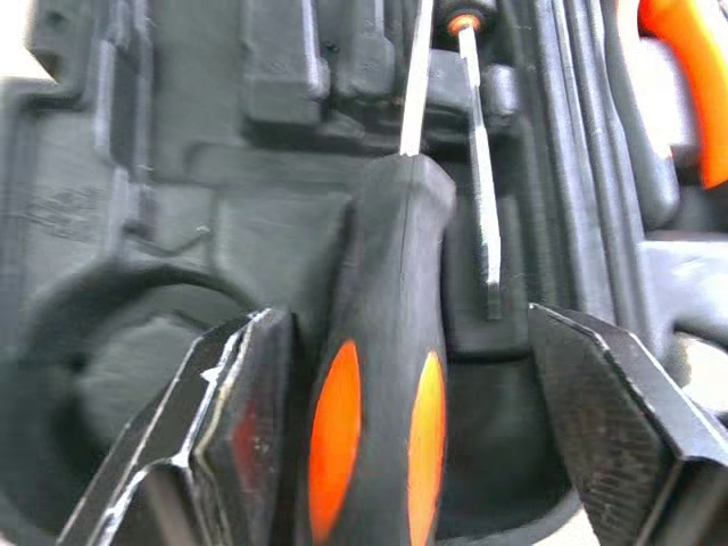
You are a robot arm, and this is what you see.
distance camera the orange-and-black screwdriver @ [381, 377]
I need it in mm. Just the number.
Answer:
71
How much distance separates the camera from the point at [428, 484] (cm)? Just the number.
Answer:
6.8
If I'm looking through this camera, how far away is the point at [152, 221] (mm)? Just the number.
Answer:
108
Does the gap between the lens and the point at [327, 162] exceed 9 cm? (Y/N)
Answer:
Y
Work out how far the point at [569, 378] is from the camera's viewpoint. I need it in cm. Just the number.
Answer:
8.1
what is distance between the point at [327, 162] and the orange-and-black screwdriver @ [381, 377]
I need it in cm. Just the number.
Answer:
7.1
